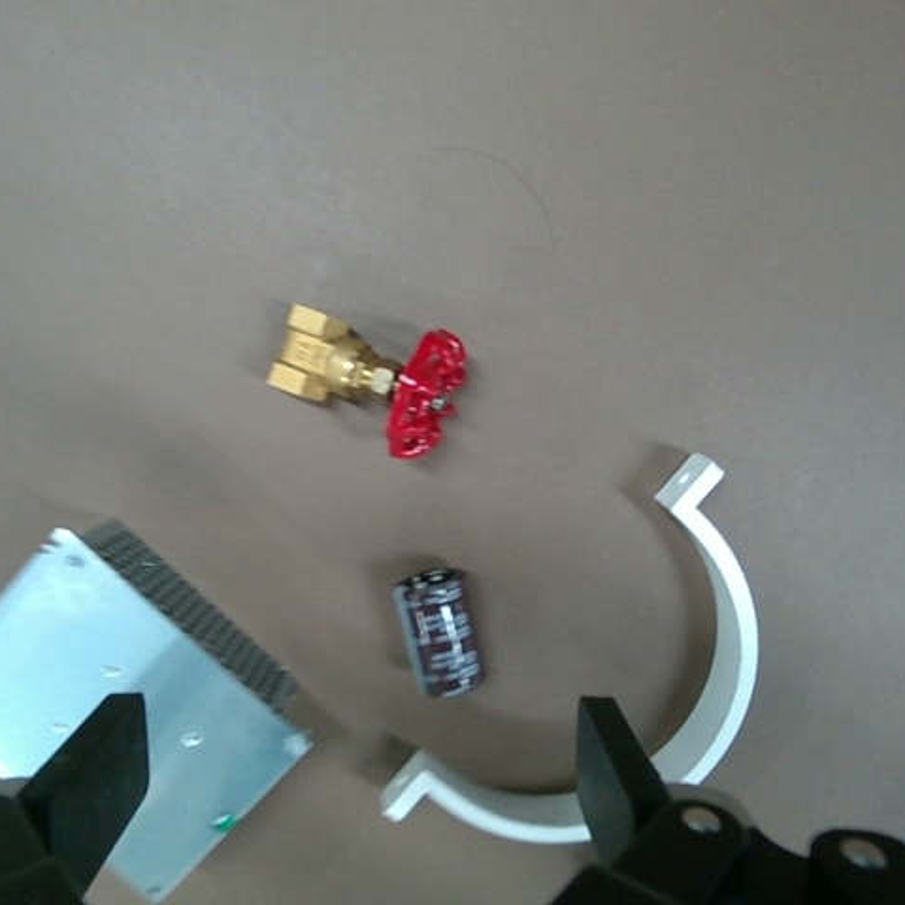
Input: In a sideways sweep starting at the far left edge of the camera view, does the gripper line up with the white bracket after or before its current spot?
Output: After
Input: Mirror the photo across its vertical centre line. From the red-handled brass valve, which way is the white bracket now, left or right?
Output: Left
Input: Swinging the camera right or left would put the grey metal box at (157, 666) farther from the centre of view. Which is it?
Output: Right
